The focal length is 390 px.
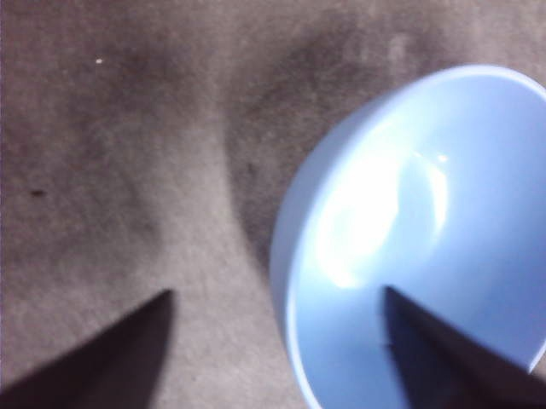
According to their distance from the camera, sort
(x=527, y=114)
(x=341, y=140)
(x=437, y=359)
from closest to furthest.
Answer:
(x=437, y=359)
(x=341, y=140)
(x=527, y=114)

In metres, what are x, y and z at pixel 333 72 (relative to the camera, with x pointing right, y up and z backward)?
(0.023, 0.055, -0.162)

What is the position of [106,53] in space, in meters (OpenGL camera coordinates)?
(-0.057, 0.050, -0.128)

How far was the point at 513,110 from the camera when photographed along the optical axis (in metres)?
0.142

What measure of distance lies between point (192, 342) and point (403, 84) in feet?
0.479

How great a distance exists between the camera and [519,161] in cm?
16.0

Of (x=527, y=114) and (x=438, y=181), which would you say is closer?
(x=527, y=114)

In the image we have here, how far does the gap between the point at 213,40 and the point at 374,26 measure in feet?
0.230

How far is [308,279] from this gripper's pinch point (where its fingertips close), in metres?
0.039

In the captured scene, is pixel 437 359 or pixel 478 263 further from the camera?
pixel 478 263

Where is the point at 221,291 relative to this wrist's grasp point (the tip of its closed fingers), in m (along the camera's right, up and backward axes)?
(-0.025, -0.007, -0.038)

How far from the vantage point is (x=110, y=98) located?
0.131 meters

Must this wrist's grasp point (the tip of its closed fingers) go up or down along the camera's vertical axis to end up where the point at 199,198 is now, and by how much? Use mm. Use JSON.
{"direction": "up", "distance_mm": 32}

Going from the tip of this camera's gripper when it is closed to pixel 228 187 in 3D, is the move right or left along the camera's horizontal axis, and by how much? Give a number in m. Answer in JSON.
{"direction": "left", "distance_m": 0.021}

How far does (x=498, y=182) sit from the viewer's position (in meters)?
0.168

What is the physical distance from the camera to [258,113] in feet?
0.500

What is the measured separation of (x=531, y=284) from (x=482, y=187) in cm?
4.5

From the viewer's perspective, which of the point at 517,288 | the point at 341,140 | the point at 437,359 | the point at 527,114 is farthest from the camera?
the point at 517,288

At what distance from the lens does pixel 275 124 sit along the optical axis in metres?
0.156

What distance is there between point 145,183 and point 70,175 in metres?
0.024

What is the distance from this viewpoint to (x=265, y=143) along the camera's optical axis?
0.156 m

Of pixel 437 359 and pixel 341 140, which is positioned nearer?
pixel 437 359

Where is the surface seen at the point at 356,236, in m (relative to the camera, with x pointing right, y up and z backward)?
(0.034, -0.014, -0.171)

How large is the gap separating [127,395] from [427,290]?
0.455 ft

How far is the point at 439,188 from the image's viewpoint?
0.585 ft

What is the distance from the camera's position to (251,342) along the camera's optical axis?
0.172m

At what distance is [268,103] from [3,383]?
13.9cm
